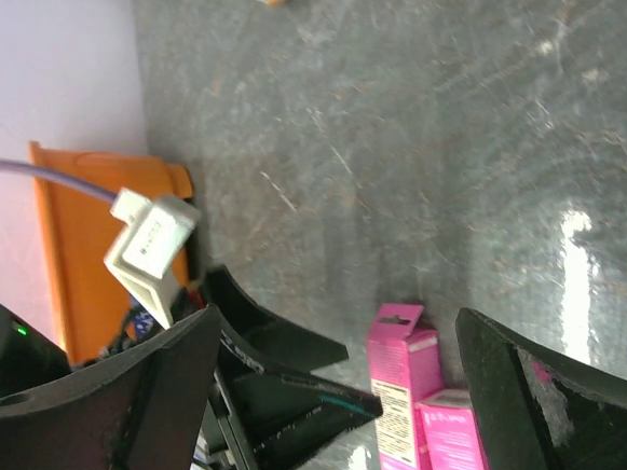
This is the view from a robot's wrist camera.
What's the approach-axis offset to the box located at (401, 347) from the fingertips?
51 millimeters

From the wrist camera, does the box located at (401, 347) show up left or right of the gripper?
Right

